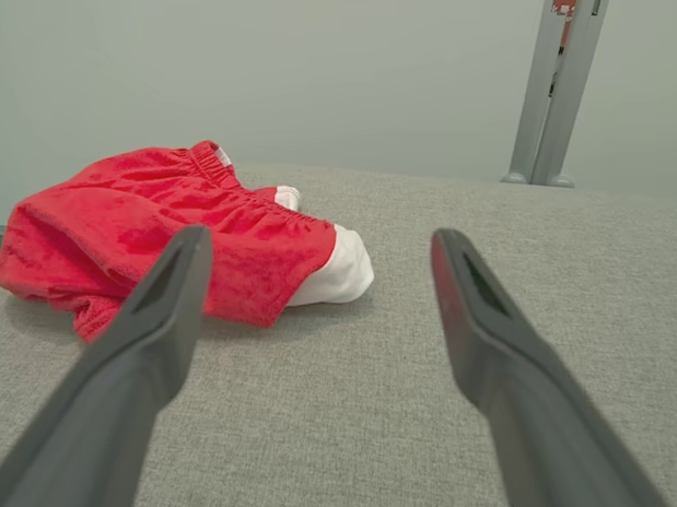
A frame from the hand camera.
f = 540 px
Which lies at the greater depth: pixel (147, 102) or pixel (448, 286)? Tell me briefly. It's pixel (147, 102).
Depth check: which is nearer the camera, pixel (225, 316) or pixel (85, 55)? Tell me briefly. Pixel (225, 316).
Estimate depth: pixel (308, 230). Tell me briefly. Looks like 30.8 cm.
Say the depth of pixel (83, 82). Tell me briefly. About 75.0 cm.
